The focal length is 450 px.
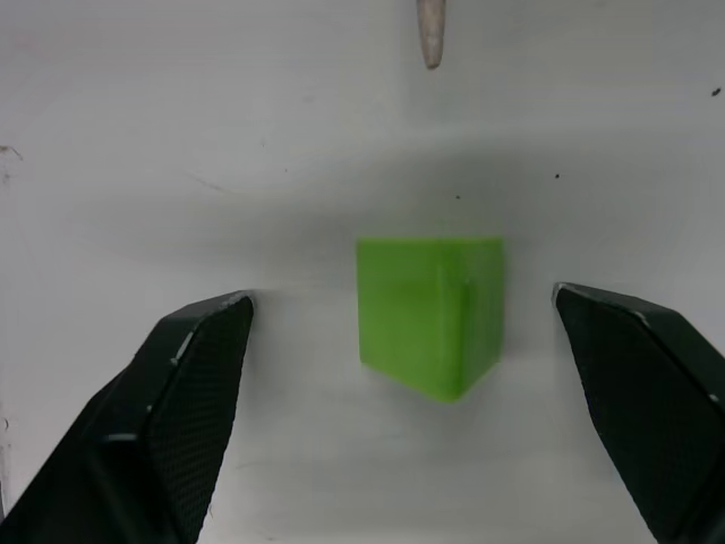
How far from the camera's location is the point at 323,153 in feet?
0.319

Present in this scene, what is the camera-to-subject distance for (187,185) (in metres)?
0.099

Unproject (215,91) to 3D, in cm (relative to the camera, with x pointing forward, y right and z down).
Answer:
(9.7, -3.2, -3.9)

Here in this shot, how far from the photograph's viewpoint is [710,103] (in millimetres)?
93

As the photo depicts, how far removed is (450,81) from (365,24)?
22mm

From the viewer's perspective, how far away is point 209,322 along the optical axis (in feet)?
0.250

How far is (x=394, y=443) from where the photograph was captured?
10.1 cm

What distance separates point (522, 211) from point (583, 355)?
3.3cm

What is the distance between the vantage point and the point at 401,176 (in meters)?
0.097

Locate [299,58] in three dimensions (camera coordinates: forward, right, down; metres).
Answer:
(0.096, -0.013, -0.045)

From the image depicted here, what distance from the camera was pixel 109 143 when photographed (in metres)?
0.099

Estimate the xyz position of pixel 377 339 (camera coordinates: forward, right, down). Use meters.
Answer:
(0.094, 0.004, 0.015)

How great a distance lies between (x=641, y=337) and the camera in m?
0.072

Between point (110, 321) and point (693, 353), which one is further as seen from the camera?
point (110, 321)

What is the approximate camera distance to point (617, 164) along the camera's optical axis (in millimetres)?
95

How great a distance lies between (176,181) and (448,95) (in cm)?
6.3

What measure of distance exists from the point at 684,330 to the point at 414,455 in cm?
6.0

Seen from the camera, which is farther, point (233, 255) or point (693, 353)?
point (233, 255)

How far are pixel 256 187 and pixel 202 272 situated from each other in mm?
23
